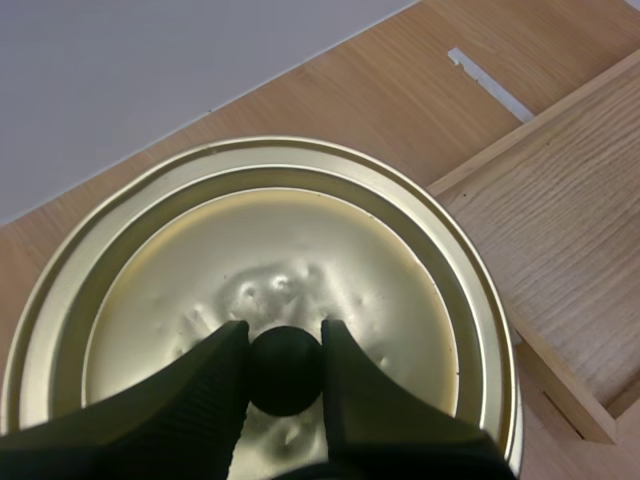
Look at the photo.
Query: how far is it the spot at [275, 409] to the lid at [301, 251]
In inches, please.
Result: About 2.2 inches, straight-line.
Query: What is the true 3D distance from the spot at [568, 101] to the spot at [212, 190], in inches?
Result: They're about 9.9 inches apart.
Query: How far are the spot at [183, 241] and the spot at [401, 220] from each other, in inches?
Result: Around 3.3 inches.
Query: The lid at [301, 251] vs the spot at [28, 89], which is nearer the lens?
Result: That's the lid at [301, 251].
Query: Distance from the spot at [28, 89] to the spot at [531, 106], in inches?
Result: Roughly 15.2 inches.
